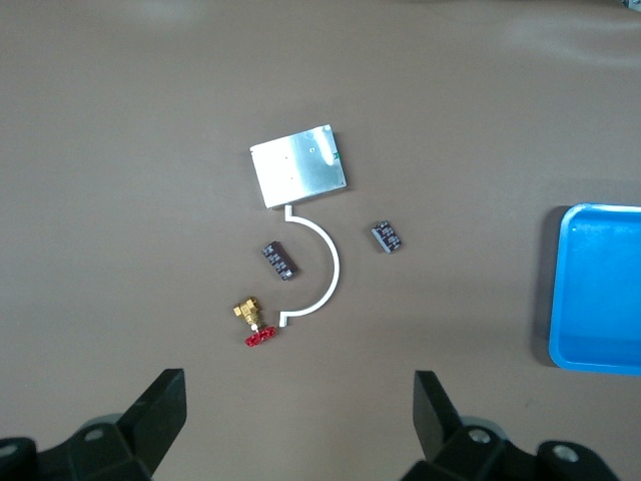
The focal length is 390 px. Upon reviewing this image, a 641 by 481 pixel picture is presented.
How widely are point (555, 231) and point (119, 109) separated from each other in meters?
0.750

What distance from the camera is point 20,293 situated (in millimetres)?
668

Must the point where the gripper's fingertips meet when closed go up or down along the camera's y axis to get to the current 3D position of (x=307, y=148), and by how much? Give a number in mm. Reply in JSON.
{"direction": "up", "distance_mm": 210}

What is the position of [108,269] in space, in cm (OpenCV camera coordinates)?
(-36.8, 4.1, 66.1)

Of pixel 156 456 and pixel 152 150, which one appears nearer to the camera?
pixel 156 456

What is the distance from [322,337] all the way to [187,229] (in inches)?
11.37

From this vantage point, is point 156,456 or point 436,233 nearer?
point 156,456

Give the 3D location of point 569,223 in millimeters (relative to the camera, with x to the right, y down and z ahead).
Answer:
(380, -32, 596)

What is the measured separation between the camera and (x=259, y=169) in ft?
1.980

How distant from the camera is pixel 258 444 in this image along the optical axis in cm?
66.5

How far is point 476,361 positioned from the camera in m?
0.643

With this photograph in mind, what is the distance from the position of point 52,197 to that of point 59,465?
2.293 ft

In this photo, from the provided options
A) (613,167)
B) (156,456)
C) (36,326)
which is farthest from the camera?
(36,326)

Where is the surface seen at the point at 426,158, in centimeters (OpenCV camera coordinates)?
(16.7, -14.0, 63.1)

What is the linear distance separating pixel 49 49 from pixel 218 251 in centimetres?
44.2

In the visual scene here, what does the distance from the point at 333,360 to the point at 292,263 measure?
0.581 feet

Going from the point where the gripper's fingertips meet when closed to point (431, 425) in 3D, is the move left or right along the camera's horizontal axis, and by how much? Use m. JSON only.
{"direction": "right", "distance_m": 0.045}

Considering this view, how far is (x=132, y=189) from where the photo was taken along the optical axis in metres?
0.653

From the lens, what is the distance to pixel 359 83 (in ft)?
2.066

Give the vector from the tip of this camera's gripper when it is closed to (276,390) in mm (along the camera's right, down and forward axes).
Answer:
(-69, 185, 495)

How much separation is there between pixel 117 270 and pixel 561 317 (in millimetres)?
729

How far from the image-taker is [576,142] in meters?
0.620

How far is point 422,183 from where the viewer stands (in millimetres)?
633

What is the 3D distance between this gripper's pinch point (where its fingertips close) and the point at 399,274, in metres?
0.496

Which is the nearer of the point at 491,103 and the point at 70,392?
the point at 491,103

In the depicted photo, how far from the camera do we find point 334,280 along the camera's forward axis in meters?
0.631

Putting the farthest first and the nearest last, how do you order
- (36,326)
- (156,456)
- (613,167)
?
(36,326)
(613,167)
(156,456)
